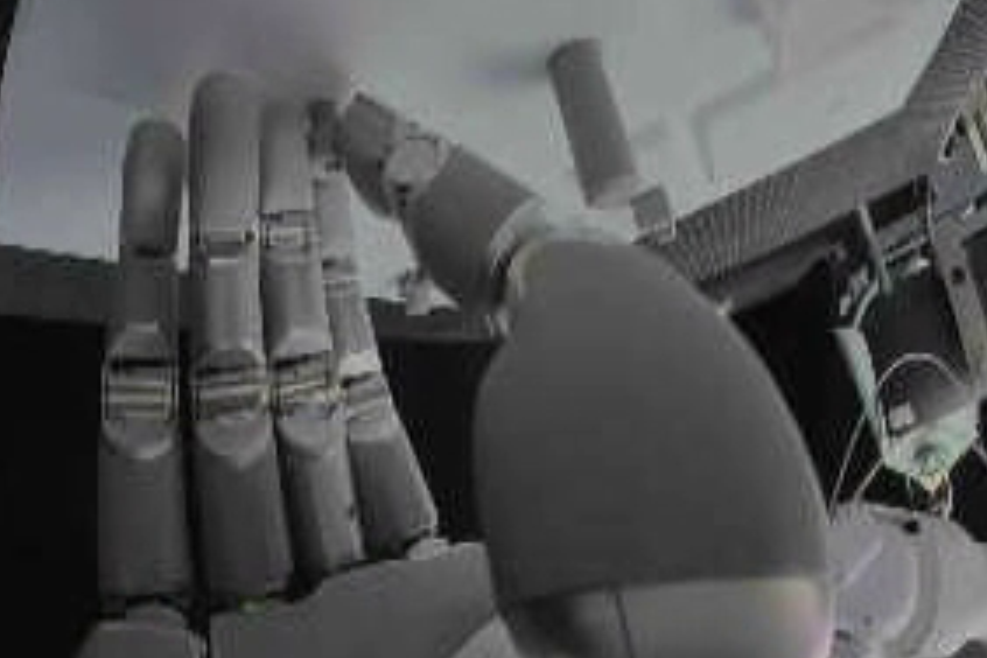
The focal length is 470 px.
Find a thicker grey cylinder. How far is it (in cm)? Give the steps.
Position in the image: (600, 141)
Endpoints: (571, 45), (616, 203)
Size in pixels = √((616 − 571)² + (203 − 45)²) = 164 px
Physical size ≈ 4.0 cm
Depth = focal length × physical size / size in pixels = 470 × 4.0 / 164 = 11.5 cm
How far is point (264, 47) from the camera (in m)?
0.11
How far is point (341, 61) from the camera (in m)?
0.12
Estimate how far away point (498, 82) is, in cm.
14.9
